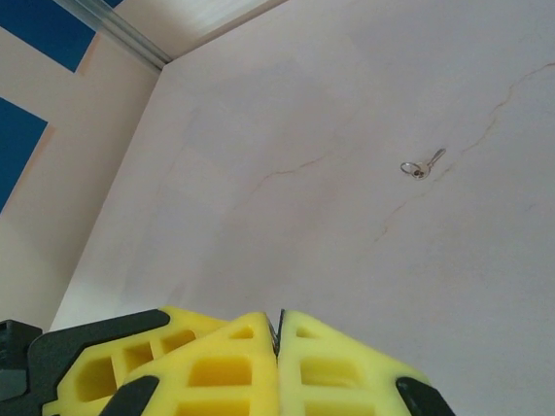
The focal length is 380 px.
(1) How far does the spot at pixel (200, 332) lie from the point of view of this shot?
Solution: approximately 12.1 centimeters
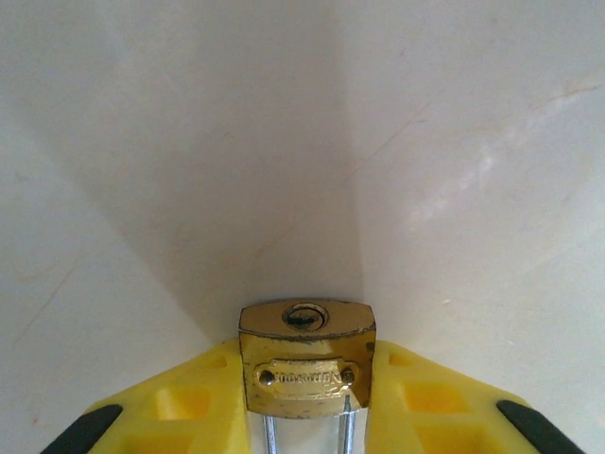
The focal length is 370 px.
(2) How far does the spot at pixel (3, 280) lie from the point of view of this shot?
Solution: approximately 8.0 centimeters
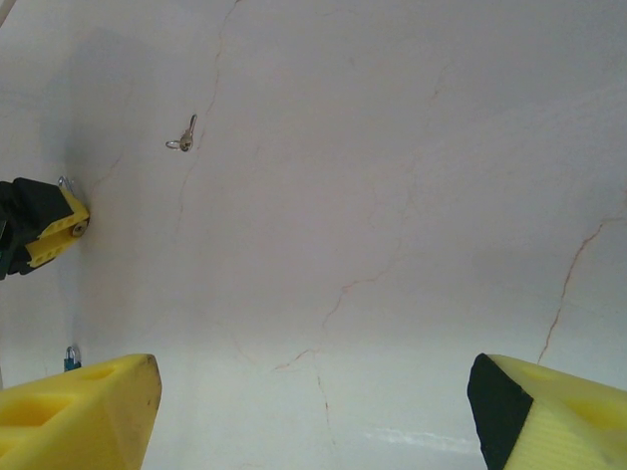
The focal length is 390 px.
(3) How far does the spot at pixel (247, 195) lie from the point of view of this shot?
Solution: approximately 27.4 centimeters
